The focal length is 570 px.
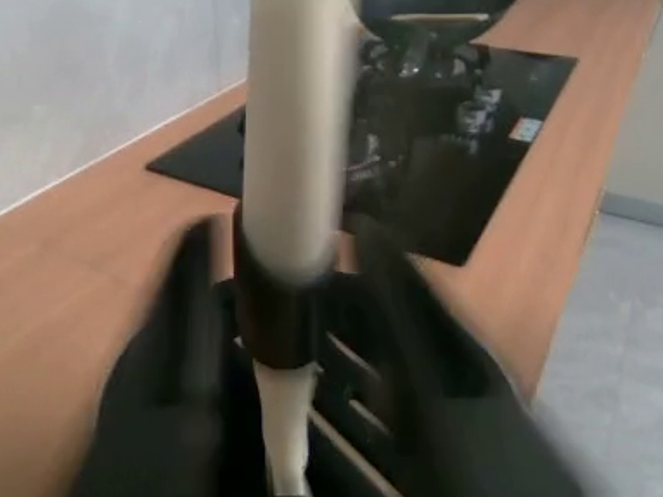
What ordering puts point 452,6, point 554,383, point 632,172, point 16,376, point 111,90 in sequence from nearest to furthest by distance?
1. point 16,376
2. point 111,90
3. point 452,6
4. point 554,383
5. point 632,172

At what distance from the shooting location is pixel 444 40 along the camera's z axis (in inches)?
35.06

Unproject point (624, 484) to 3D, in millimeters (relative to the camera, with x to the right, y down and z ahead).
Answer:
(615, 503, 1293)

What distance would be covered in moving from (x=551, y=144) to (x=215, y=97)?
47.0cm

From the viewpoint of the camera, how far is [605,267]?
185.3 centimetres

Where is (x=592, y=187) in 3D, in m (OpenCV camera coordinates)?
(0.282, -0.066, 0.667)

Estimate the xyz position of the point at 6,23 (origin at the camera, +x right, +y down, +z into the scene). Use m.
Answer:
(-0.354, -0.248, 0.574)

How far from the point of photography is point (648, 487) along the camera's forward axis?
1275 millimetres

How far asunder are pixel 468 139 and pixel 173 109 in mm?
428

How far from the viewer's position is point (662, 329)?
1677 millimetres

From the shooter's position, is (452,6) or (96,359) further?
(452,6)

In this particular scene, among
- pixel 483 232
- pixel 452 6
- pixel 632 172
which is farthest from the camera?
pixel 632 172

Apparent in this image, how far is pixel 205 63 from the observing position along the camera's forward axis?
82.3 centimetres

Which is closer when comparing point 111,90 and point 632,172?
point 111,90

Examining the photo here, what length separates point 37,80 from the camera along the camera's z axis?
63.1 centimetres

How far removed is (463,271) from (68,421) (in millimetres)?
364

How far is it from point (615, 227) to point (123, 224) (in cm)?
181.1

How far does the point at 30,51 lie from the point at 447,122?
20.74 inches

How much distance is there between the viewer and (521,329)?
19.30 inches

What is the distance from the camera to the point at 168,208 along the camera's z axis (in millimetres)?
641

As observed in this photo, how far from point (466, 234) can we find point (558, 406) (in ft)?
3.415

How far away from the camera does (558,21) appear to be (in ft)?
4.039

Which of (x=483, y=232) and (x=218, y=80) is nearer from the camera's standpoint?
(x=483, y=232)
